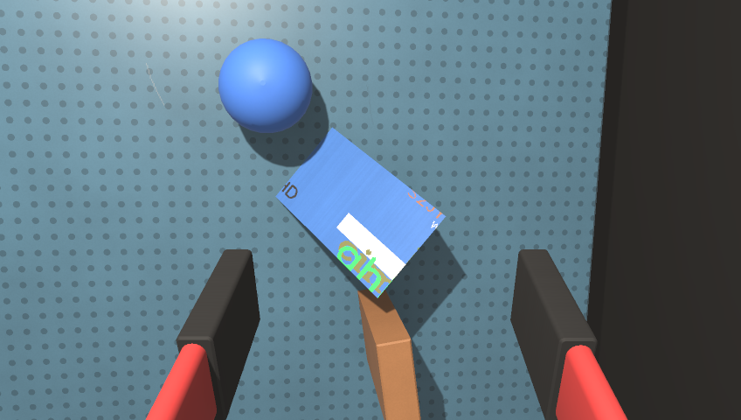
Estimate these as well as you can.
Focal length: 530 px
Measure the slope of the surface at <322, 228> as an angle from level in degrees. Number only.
44
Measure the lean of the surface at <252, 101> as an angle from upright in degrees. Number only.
64
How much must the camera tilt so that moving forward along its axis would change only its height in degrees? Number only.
11
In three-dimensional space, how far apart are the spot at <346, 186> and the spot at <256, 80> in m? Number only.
0.08
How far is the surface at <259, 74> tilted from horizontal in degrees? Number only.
10
